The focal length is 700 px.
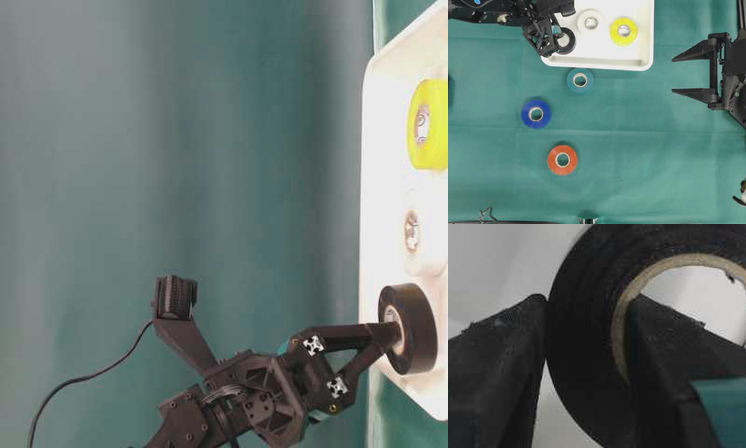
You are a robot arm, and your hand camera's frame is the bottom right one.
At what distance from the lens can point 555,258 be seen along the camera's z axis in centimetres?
21.0

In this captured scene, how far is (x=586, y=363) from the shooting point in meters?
0.142

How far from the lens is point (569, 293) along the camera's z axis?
0.457ft

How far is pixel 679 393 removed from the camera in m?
0.088

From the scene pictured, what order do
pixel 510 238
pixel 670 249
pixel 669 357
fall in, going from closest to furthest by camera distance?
1. pixel 669 357
2. pixel 670 249
3. pixel 510 238

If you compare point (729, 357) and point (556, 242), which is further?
point (556, 242)

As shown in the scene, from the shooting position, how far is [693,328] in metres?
0.118

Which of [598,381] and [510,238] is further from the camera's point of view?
[510,238]

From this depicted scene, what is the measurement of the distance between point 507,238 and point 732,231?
0.092m

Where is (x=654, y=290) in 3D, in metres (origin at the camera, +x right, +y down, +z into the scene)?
(0.017, -0.014, 0.212)

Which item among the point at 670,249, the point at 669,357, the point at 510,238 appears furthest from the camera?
the point at 510,238

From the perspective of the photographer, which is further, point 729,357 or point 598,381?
point 598,381

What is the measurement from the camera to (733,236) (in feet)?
0.442

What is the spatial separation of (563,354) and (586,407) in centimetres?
1.2

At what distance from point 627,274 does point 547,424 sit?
0.219ft

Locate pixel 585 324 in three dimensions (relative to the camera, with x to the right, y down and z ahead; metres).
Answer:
(-0.002, -0.002, 0.140)

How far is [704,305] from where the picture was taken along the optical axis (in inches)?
8.38

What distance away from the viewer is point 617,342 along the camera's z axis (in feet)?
0.463

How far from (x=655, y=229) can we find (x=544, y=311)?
0.027 meters

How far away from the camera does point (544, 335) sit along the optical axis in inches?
5.54

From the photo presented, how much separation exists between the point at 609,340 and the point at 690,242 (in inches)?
0.99

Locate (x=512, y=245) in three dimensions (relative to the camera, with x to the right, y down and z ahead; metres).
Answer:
(-0.025, -0.027, 0.209)
